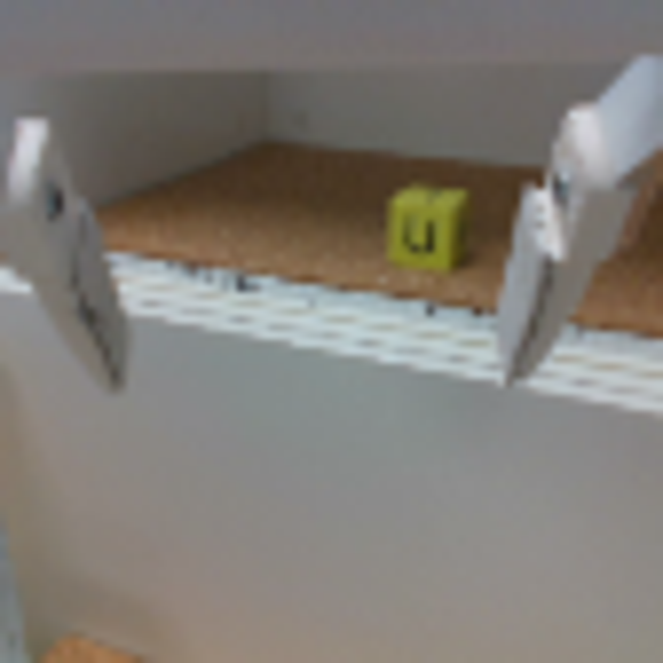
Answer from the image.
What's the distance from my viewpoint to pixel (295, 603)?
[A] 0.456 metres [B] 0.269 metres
A
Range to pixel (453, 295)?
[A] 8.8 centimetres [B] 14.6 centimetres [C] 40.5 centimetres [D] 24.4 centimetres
C
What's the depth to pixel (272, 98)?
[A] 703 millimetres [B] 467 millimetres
A
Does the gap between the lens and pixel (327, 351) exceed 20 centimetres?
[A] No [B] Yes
B
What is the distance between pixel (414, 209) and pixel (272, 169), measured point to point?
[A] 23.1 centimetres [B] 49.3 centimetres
A
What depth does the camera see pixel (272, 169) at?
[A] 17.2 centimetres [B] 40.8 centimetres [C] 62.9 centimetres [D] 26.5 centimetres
C
